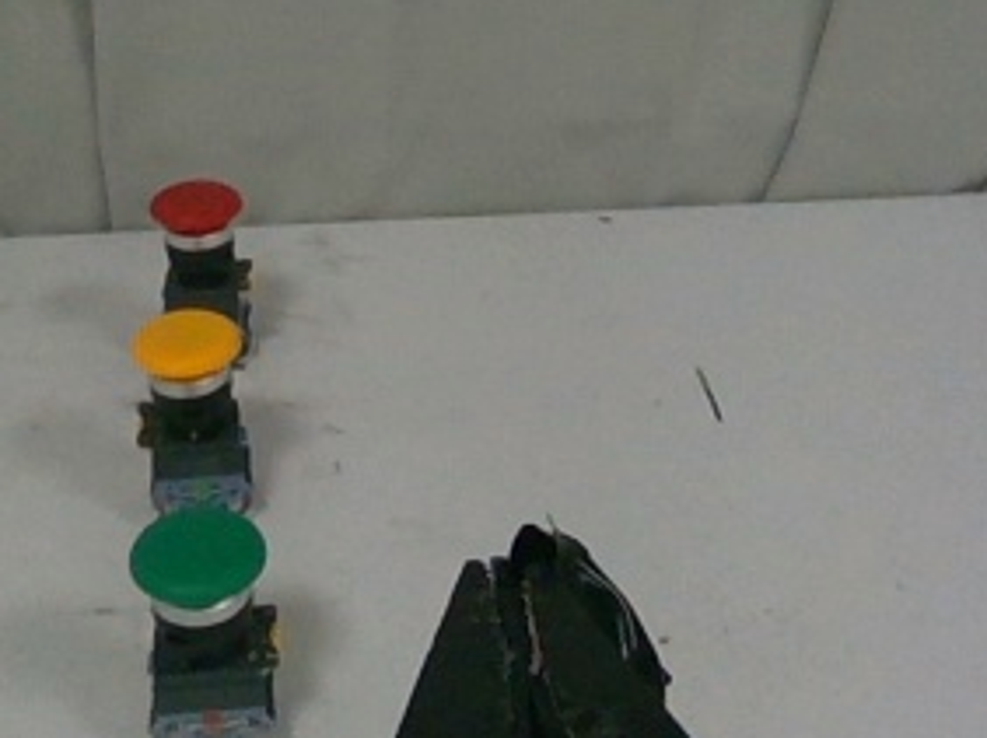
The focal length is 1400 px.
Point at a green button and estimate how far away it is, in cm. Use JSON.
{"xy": [201, 557], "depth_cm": 38.9}
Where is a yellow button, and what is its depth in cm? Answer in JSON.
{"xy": [183, 344], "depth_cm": 47.9}
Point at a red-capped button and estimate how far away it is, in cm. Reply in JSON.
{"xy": [190, 208], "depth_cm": 57.3}
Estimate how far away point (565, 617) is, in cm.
9.0
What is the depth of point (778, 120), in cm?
67.9
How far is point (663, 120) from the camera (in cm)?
67.7
